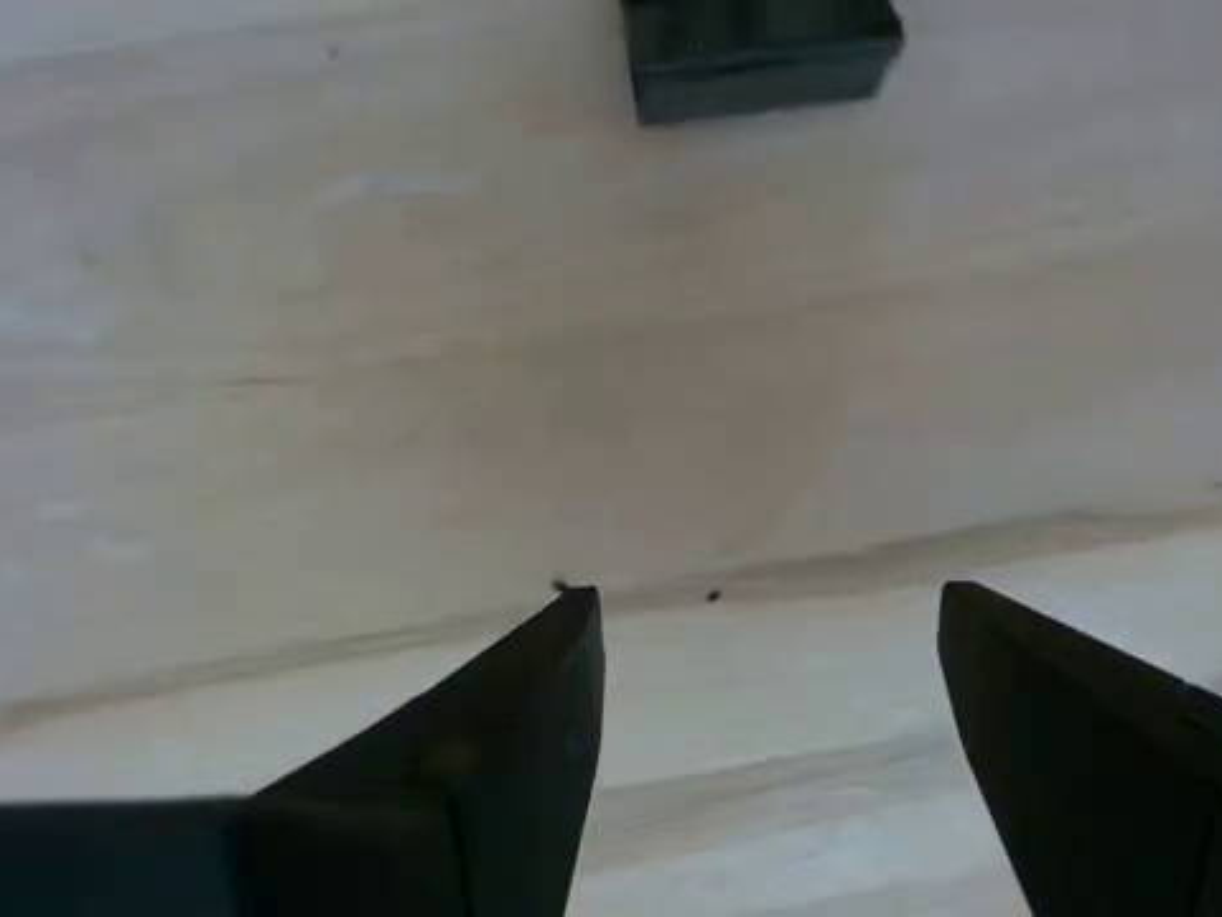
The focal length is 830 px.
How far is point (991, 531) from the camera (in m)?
0.148
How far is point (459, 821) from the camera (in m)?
0.058
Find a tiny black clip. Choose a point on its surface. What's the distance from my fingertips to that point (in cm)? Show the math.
Where the fingertips would meet: at (768, 610), depth ≈ 11.0 cm
Tiny black clip: at (759, 59), depth ≈ 10.1 cm
Ahead = object depth - fingertip depth = 10.1 - 11.0 = -0.9 cm
Right of the fingertips ≈ -0.2 cm
Down from the fingertips ≈ -6.9 cm
Straight-line distance = √(ahead² + right² + down²) = √((-0.9)² + (-0.2)² + (-6.9)²) = 7.0 cm
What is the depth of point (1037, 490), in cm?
14.6
